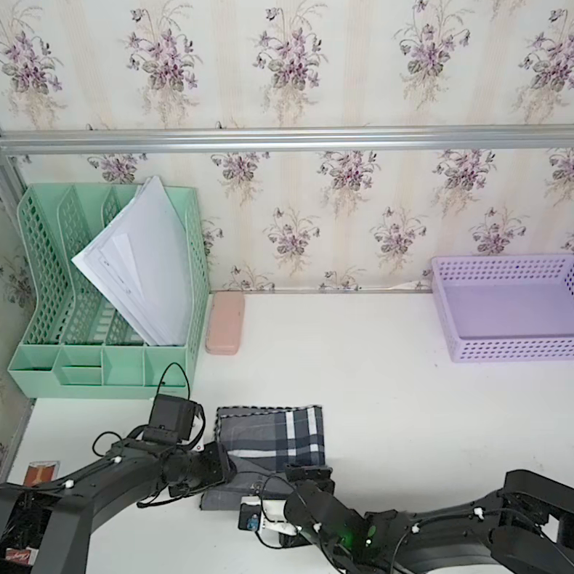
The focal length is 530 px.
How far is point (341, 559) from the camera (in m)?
0.668
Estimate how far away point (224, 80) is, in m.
0.916
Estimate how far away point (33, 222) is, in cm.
105.8
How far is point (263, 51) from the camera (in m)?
0.883
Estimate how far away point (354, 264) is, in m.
1.225
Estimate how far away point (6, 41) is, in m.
0.852
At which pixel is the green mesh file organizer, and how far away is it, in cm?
(77, 341), 109.5 cm
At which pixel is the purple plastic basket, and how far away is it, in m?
(541, 306), 1.181 m
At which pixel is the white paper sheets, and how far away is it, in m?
(141, 260), 0.966 m
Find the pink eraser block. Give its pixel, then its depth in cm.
(225, 317), 118.1 cm
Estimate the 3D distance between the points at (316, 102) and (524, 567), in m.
0.811
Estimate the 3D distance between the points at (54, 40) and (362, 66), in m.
0.505
